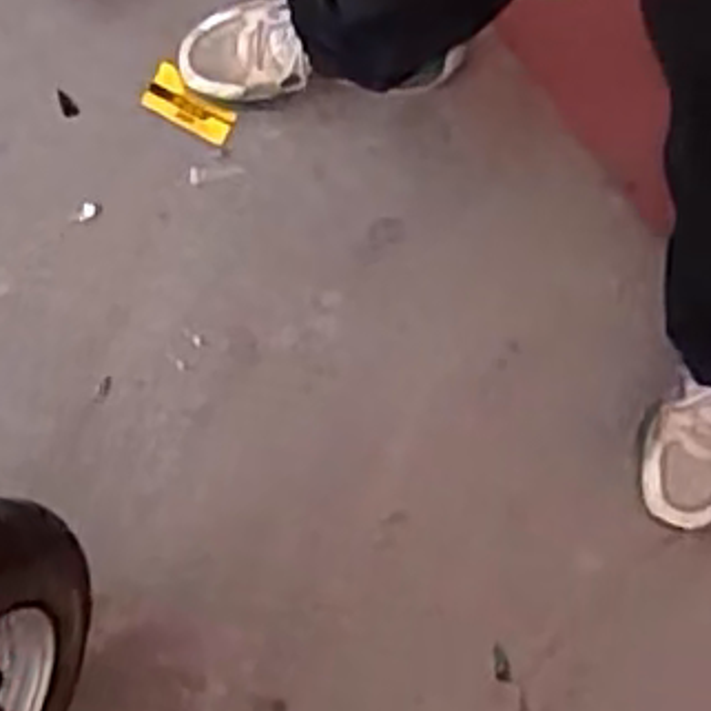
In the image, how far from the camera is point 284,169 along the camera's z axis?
48.00 inches

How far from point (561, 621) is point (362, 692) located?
18.1cm

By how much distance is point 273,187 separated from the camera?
1219mm

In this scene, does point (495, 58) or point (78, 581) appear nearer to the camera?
point (78, 581)

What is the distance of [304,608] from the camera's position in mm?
1202

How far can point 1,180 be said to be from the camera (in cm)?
121.2

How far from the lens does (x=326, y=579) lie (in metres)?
1.20

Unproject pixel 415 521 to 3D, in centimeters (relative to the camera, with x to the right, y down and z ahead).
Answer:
(5.1, 14.4, 120.5)

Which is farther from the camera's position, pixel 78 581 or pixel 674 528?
pixel 674 528

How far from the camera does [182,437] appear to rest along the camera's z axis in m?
1.20

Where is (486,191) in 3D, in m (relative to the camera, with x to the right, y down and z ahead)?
(0.118, -0.148, 1.222)

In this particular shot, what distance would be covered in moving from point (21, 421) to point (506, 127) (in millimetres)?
510

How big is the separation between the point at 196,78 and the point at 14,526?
0.45m

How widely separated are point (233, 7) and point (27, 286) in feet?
1.03

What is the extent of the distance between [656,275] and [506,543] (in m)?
0.27

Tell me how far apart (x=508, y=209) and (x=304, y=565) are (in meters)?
0.36

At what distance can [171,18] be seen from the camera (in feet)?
3.98

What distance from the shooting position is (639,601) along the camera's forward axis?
3.939ft

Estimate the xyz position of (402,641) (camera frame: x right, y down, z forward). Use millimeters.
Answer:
(39, 245, 1195)

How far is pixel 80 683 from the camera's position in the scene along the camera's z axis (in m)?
1.17
